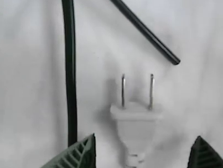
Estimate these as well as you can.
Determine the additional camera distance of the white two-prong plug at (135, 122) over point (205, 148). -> Compared with point (205, 148), the white two-prong plug at (135, 122) is farther from the lens by 2.2 cm.
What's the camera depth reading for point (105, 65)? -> The camera is separated from point (105, 65) by 12.7 cm.
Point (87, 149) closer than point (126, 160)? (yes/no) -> yes
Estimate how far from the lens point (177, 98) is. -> Along the camera's viewing axis, point (177, 98) is 13.3 cm out.
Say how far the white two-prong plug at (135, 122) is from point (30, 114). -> A string stretched from the white two-prong plug at (135, 122) to point (30, 114) would measure 5.7 cm.
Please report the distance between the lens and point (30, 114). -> Looking through the camera, point (30, 114) is about 13.4 cm away.
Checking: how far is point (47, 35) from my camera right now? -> Point (47, 35) lies at roughly 12.3 cm from the camera.
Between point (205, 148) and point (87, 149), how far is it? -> As the crow flies, point (87, 149) to point (205, 148) is 5.3 cm.
